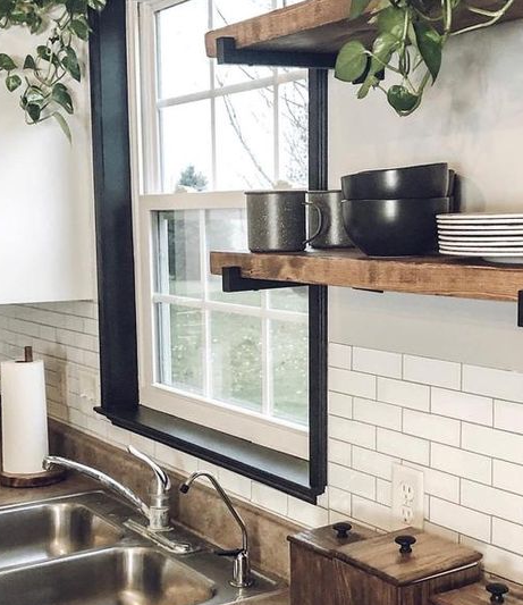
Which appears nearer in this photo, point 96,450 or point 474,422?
point 474,422

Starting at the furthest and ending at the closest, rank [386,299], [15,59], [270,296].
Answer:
[15,59] > [270,296] > [386,299]

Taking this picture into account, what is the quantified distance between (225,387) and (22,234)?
76cm

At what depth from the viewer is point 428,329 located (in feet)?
5.12

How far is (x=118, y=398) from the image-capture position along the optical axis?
8.81 ft

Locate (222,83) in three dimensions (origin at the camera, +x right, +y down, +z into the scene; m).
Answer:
(-0.09, -0.53, 2.32)

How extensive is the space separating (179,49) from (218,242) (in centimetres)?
53

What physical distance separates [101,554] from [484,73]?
139cm

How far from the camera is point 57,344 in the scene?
2.99 m

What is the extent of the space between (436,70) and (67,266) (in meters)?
1.78

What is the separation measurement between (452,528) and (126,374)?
4.46 feet

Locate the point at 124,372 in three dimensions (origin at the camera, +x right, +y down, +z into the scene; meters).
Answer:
(-0.38, 0.20, 2.70)

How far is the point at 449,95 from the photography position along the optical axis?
1496 mm

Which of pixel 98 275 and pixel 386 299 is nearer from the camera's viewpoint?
pixel 386 299

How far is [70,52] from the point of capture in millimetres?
2612

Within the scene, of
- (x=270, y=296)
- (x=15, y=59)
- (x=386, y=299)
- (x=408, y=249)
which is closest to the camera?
(x=408, y=249)

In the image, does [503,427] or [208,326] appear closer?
[503,427]

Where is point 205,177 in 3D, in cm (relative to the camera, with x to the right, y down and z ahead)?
(-14, -32, 242)

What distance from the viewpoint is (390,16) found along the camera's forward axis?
44.6 inches

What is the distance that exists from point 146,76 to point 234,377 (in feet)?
2.82

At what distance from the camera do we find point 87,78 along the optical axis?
266 centimetres

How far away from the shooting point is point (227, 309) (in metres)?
2.35

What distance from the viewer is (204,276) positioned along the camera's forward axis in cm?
246
